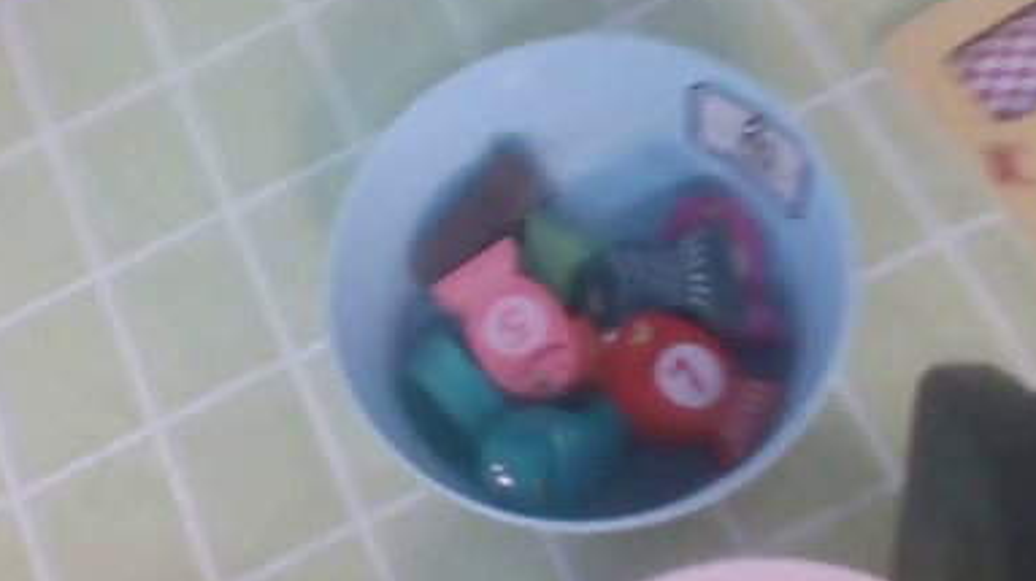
To grasp the bowl at <607, 106>, what opening width is needed, in centimeters?
Approx. 11.8 centimeters
What's the camera's distance to the bowl at <607, 106>, in centimeters?
Approx. 39.5 centimeters
